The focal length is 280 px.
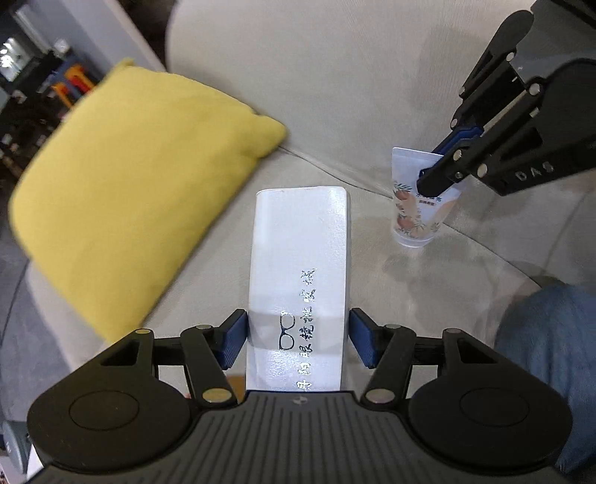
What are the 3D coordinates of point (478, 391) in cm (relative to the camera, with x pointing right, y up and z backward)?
(4.7, -3.4, -5.5)

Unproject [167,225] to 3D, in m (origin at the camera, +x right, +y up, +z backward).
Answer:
(-0.185, 0.049, -0.356)

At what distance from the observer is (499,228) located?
0.271 metres

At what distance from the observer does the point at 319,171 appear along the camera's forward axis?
39.9 centimetres

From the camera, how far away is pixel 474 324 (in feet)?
0.899

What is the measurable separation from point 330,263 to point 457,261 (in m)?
0.243

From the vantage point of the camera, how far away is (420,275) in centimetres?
31.2

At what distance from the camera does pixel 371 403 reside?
0.198ft

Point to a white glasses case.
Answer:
(298,268)

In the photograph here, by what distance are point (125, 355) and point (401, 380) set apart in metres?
0.088

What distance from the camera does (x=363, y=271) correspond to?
1.080 ft

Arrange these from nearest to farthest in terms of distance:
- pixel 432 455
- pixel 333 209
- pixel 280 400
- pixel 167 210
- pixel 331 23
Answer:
pixel 432 455, pixel 280 400, pixel 333 209, pixel 331 23, pixel 167 210

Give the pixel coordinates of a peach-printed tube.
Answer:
(417, 208)

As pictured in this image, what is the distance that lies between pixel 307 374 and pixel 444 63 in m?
0.294

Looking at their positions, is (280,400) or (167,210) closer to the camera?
(280,400)

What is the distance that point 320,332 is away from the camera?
0.436ft

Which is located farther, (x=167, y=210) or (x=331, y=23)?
(x=167, y=210)

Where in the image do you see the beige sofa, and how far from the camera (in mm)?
(354, 93), 295 mm

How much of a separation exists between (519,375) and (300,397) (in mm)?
65

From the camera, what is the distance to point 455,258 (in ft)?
1.002
